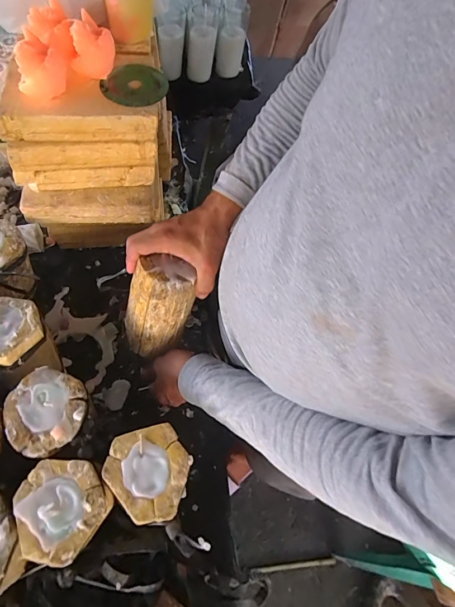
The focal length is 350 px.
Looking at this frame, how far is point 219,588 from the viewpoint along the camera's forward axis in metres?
0.49

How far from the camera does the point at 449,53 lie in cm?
17.1

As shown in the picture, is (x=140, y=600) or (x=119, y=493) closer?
(x=119, y=493)

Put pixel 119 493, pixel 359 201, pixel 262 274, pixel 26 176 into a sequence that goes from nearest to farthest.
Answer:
pixel 359 201, pixel 262 274, pixel 119 493, pixel 26 176

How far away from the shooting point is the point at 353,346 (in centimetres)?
27.0

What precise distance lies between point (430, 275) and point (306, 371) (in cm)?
14.3

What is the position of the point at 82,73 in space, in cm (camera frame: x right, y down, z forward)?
(-19.5, -31.2, 40.6)

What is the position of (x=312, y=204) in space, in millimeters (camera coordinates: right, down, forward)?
(58, -75, 261)

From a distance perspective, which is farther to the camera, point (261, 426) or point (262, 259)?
point (261, 426)

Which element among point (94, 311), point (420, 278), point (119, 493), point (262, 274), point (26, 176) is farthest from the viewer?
point (94, 311)

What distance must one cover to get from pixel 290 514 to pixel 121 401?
0.86m

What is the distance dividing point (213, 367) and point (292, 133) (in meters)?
0.31

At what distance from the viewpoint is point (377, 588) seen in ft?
3.78

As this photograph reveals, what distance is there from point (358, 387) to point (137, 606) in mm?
379

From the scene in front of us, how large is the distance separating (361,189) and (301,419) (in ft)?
0.80

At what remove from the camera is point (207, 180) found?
1.30 m

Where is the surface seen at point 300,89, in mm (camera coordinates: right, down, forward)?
(85, -261, 410)

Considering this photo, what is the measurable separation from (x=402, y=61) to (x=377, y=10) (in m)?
0.04

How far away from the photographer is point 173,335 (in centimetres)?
50.2

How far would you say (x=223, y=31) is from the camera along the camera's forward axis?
2.763 ft

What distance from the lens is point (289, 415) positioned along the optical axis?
1.298 feet

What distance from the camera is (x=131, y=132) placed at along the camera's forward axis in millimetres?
428
